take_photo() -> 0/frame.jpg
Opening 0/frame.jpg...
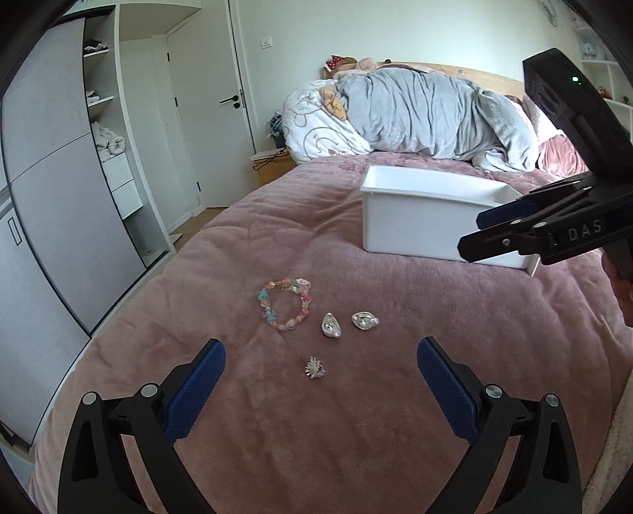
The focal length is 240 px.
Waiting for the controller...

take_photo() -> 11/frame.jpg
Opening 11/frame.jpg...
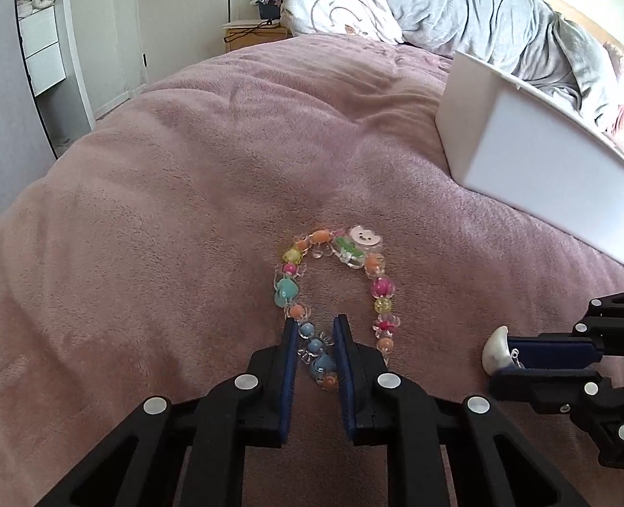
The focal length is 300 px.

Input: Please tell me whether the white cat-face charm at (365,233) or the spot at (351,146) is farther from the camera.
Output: spot at (351,146)
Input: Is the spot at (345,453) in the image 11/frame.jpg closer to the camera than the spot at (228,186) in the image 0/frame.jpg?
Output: Yes
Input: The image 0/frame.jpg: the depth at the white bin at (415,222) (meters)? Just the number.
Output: 0.301
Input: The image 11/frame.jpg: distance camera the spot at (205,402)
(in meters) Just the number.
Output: 0.068
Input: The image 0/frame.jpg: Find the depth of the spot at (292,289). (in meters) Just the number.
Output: 0.299
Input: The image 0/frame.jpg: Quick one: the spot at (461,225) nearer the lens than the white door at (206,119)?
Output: Yes
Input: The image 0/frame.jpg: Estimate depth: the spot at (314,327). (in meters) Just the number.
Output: 0.255
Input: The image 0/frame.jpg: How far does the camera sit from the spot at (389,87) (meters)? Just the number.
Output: 0.735
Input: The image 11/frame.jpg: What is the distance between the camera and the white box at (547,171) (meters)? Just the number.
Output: 0.170
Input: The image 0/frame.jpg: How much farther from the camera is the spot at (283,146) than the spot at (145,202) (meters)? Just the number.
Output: 0.271
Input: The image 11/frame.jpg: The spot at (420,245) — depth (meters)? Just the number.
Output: 0.158
